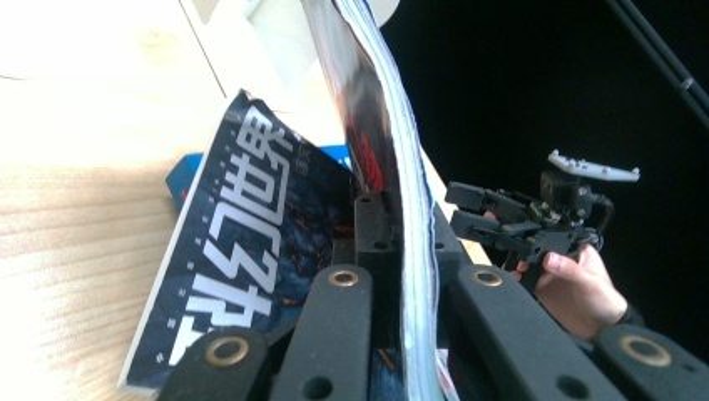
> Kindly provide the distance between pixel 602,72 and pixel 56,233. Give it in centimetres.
125.0 cm
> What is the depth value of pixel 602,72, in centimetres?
101.7 cm
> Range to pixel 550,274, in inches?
13.9 in
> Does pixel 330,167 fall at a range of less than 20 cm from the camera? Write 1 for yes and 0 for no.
0
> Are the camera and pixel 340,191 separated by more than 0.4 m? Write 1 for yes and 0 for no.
0
